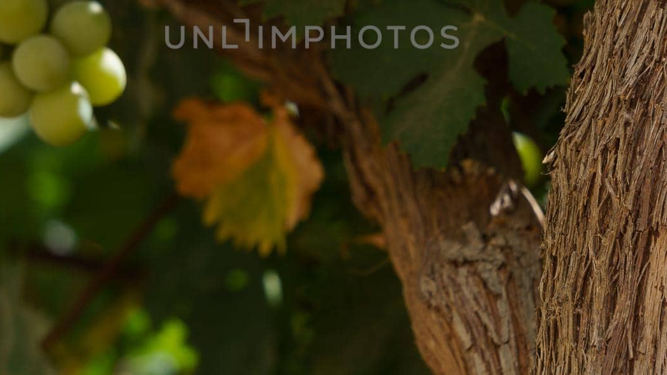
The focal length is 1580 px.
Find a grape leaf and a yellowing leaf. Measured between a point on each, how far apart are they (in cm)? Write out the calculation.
Grape leaf: pixel (474, 32), depth ≈ 54.3 cm
Yellowing leaf: pixel (247, 172), depth ≈ 67.5 cm
Offset in the image plane ≈ 10.2 cm
Depth offset = 67.5 - 54.3 = 13.2 cm
Distance = √(offset in the image plane² + depth offset²) = √(10.2² + 13.2²) = 16.7 cm
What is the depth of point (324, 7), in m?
0.54
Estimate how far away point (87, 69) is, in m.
0.57
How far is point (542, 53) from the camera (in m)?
0.53
